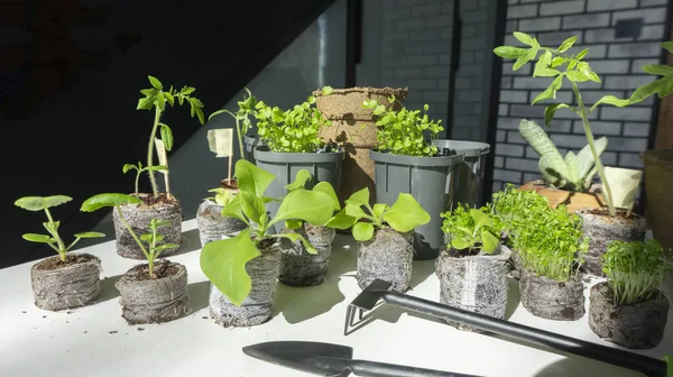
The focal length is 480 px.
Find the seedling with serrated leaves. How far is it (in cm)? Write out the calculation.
Pixel: (561, 74)
Opposite edges: (518, 31), (615, 213)
Span in the image = √((615 − 518)² + (213 − 31)²) = 206 px
True span ≈ 12.6 cm
Distance = focal length × true span / span in the image = 480 × 12.6 / 206 = 29.4 cm
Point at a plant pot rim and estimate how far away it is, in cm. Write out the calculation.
Pixel: (366, 91)
Opposite edges: (312, 93), (408, 90)
Span in the image = √((408 − 312)² + (93 − 90)²) = 96 px
True span ≈ 8.5 cm
Distance = focal length × true span / span in the image = 480 × 8.5 / 96 = 42.5 cm
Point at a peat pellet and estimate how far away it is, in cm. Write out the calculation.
Pixel: (256, 296)
Opposite edges: (223, 325), (279, 246)
Span in the image = √((279 − 223)² + (325 − 246)²) = 97 px
True span ≈ 5.5 cm
Distance = focal length × true span / span in the image = 480 × 5.5 / 97 = 27.2 cm
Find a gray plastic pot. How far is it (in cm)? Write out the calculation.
Pixel: (422, 190)
Opposite edges: (403, 156), (442, 246)
Span in the image = √((442 − 403)² + (246 − 156)²) = 98 px
True span ≈ 7.3 cm
Distance = focal length × true span / span in the image = 480 × 7.3 / 98 = 35.8 cm
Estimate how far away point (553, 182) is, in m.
0.448
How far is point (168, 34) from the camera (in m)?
0.471
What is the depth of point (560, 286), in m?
0.286
